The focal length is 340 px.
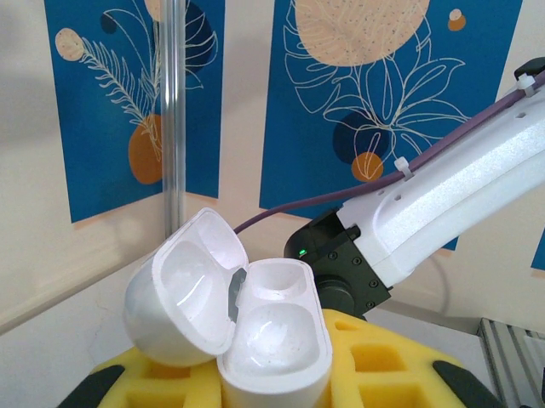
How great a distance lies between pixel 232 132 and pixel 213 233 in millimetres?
698

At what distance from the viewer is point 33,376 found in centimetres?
44.4

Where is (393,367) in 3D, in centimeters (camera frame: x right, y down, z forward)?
(2.5, 3.3, 6.8)

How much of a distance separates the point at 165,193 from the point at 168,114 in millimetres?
196

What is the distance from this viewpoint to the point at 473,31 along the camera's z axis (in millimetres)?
545

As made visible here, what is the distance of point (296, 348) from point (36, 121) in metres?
0.619

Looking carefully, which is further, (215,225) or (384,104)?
(384,104)

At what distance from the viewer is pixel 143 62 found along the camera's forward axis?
704 mm

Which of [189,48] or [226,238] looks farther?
[189,48]

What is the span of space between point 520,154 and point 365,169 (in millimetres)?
456

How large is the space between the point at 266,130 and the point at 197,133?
7.11 inches

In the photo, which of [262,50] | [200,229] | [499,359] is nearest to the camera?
[200,229]

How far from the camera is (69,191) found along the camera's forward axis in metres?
0.600

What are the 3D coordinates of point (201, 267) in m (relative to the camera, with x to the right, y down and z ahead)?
(-0.016, 0.014, 0.075)

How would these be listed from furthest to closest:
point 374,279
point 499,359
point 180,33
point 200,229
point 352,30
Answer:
point 180,33 > point 352,30 > point 499,359 > point 374,279 > point 200,229

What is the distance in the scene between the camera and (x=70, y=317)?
559mm

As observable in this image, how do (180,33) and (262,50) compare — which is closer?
(262,50)

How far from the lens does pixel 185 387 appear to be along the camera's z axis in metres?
0.057

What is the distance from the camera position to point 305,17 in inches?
25.24

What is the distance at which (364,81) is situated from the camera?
0.628m

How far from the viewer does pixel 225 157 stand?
0.788m

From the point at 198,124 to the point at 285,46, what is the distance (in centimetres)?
26.9

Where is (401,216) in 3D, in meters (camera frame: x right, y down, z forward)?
(0.086, 0.009, 0.224)
